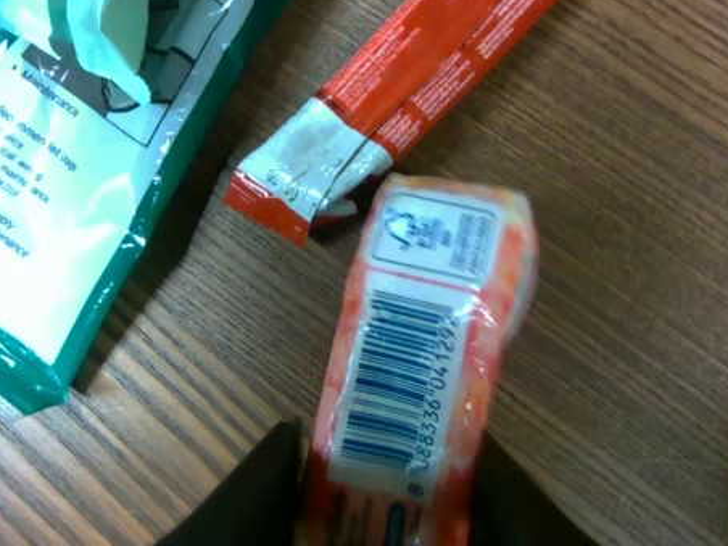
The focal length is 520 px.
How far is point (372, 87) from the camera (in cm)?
12.3
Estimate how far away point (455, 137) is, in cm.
13.5
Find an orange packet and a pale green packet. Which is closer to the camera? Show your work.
Orange packet: pixel (440, 282), depth ~ 7.7 cm
Pale green packet: pixel (28, 166), depth ~ 13.2 cm
Compare the depths: 7.7 < 13.2
Closer to the camera: orange packet
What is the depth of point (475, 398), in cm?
7.6
